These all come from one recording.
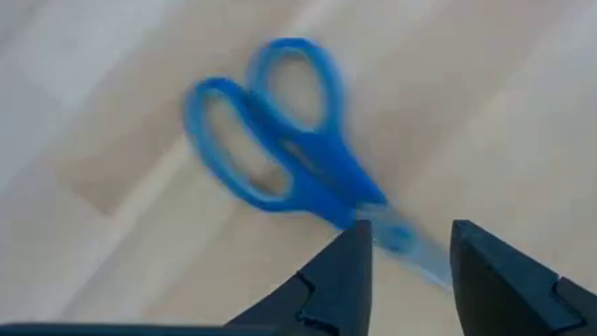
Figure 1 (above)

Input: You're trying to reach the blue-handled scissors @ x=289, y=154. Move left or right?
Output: Left.
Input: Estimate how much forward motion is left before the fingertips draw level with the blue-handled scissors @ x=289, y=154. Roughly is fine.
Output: 9 centimetres.
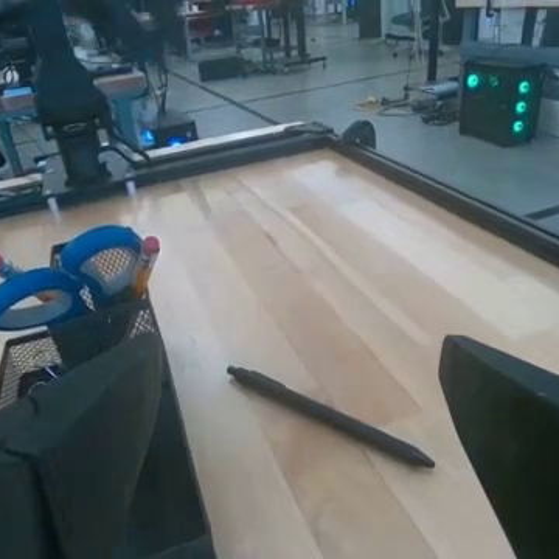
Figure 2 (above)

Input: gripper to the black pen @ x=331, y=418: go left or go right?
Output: Right.
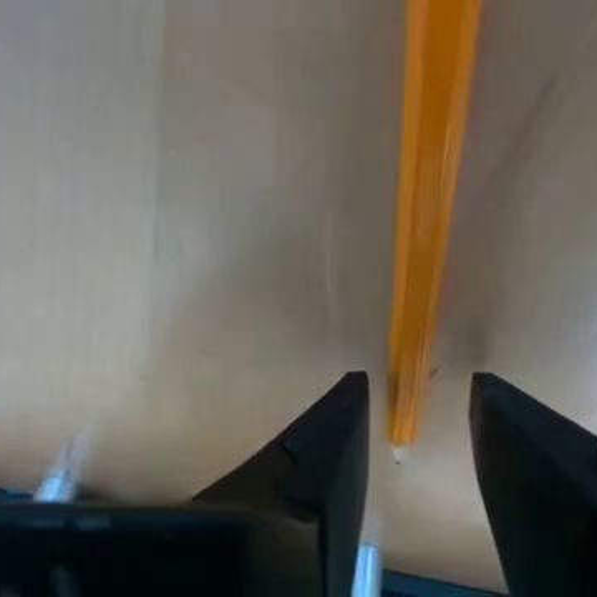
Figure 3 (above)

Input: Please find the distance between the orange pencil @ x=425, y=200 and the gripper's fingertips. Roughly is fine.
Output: 5 centimetres.
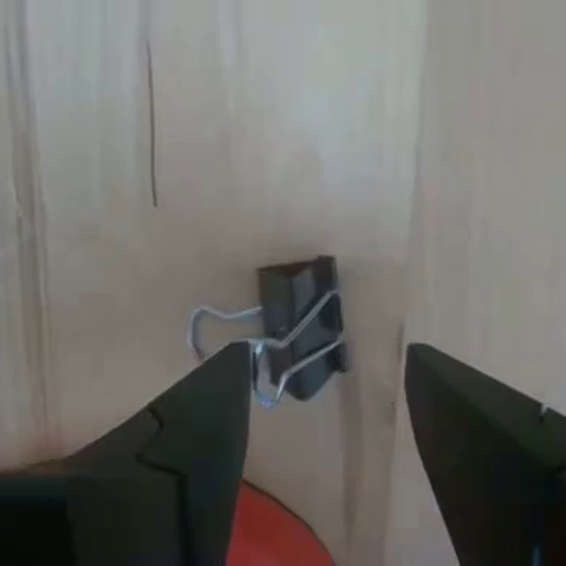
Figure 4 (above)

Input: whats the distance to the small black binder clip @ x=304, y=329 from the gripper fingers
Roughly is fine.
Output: 3 centimetres.
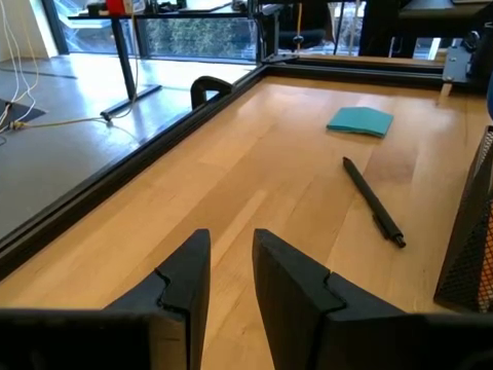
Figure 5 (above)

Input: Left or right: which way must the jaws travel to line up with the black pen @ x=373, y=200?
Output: Right.
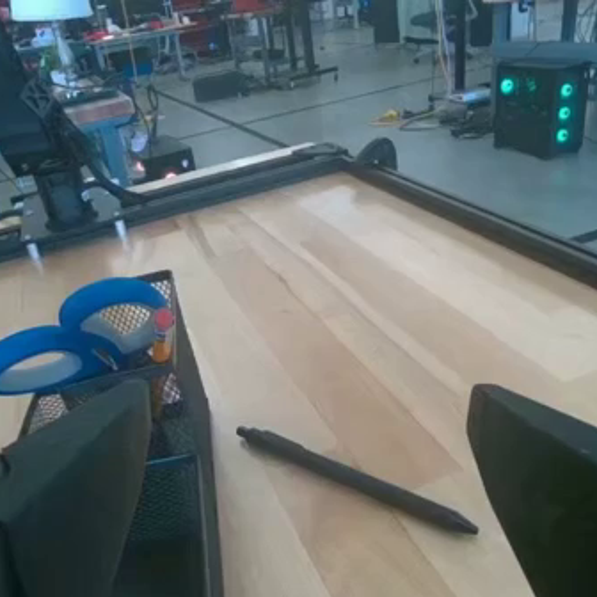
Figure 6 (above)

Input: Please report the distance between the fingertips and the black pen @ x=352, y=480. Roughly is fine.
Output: 21 centimetres.
